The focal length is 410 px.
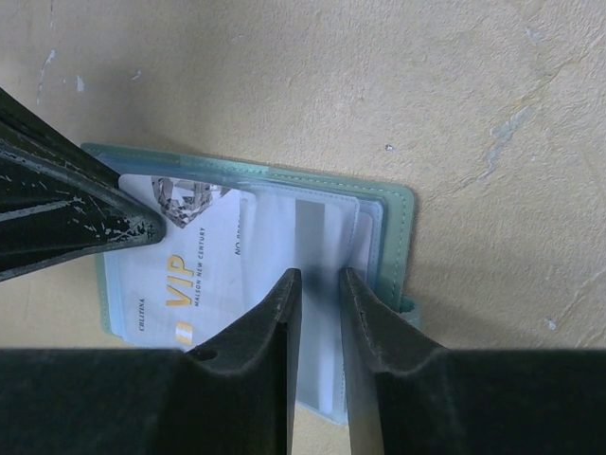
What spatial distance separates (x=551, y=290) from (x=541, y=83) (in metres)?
0.064

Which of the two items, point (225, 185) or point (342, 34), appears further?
point (225, 185)

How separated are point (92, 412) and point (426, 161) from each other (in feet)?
0.409

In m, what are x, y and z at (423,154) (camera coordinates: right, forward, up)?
(0.040, 0.136, 0.025)

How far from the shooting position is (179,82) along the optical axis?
17.3 cm

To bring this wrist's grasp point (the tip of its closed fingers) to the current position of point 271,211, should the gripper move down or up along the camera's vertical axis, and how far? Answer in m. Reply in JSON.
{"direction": "up", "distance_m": 0.024}

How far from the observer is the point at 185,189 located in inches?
6.60

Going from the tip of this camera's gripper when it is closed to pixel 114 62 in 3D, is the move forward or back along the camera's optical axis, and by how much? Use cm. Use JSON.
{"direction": "forward", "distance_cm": 3.7}

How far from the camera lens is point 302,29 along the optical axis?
144 millimetres

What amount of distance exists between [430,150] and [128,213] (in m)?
0.113

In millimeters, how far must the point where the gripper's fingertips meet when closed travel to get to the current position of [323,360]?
38

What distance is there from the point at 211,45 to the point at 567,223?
14.2 cm

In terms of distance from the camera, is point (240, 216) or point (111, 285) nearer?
point (240, 216)

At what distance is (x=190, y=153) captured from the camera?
180mm

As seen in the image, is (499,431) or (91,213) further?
(91,213)

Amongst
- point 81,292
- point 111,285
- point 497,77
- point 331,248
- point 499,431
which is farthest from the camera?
point 81,292

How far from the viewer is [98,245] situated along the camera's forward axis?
0.529 ft

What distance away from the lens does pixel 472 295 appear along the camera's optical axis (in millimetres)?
140

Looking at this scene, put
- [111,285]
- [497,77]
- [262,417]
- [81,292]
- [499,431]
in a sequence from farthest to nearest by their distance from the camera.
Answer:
[81,292] → [111,285] → [497,77] → [262,417] → [499,431]

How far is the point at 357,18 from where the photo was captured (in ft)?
0.444

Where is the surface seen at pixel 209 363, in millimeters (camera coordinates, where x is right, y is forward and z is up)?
(-16, 70, -23)

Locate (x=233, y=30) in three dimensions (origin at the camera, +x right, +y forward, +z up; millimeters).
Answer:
(-26, 157, 74)

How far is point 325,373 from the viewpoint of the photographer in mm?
164

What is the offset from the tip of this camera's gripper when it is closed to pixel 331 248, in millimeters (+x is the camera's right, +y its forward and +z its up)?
(4, 1, 10)

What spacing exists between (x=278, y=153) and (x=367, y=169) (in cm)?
3.6

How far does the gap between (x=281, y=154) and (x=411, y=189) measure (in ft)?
0.170

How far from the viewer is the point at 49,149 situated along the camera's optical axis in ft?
0.463
